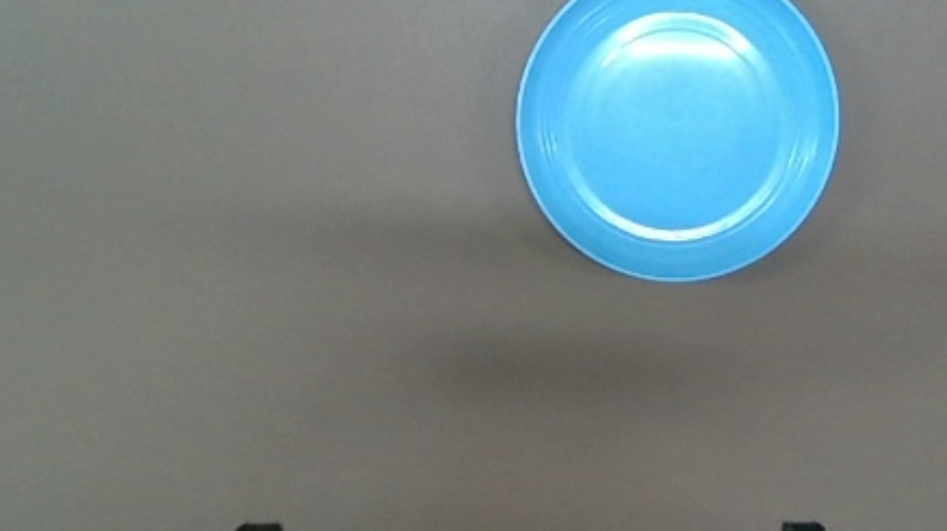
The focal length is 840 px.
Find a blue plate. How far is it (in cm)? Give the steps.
Position in the image: (679, 107)
Opposite edges: (516, 120), (837, 120)
Span in the image = 837 − 516 = 321 px
Physical span ≈ 19.7 cm
Depth = focal length × physical span ÷ span in the image = 840 × 19.7 ÷ 321 = 51.6 cm
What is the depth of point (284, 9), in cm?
52.8
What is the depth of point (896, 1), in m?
0.53
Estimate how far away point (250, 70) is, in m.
0.54
